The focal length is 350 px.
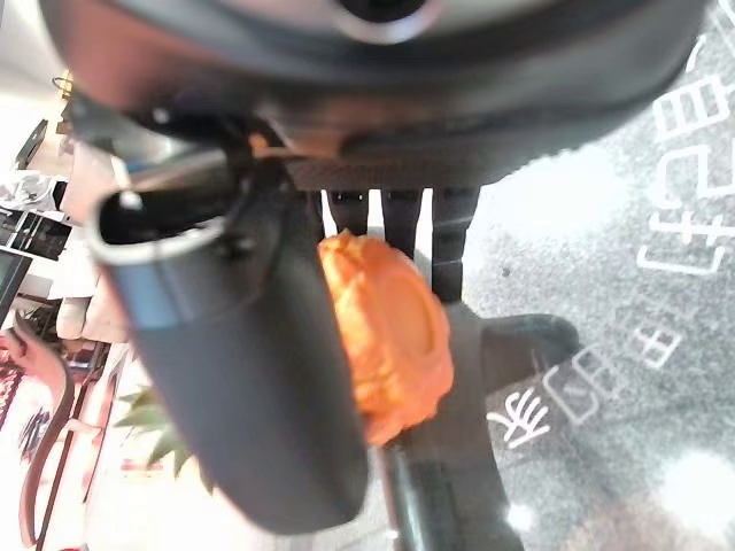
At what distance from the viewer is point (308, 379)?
71 mm

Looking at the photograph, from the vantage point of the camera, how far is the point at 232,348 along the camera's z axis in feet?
0.204

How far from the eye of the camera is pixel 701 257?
13.3cm

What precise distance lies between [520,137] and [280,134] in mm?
44

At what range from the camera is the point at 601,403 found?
0.492 feet

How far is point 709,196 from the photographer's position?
13.4 centimetres

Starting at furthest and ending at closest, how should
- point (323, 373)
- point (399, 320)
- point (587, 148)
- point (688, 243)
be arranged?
point (587, 148) → point (688, 243) → point (399, 320) → point (323, 373)

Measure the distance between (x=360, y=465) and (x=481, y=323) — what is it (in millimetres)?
149

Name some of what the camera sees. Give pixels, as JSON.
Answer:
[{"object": "fruit", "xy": [385, 333]}]

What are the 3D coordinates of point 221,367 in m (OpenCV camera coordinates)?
(-0.026, 0.015, 0.064)

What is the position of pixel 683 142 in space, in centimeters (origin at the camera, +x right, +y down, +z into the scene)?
(13.6, -6.0, 14.6)

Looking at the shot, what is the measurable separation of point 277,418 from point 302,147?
0.173 feet

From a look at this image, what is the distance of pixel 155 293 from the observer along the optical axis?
5.4cm

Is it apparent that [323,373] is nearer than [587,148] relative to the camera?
Yes

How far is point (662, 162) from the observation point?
0.497 ft

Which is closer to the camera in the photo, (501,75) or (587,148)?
(501,75)

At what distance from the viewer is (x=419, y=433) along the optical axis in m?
0.143

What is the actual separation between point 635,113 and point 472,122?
3.2 cm
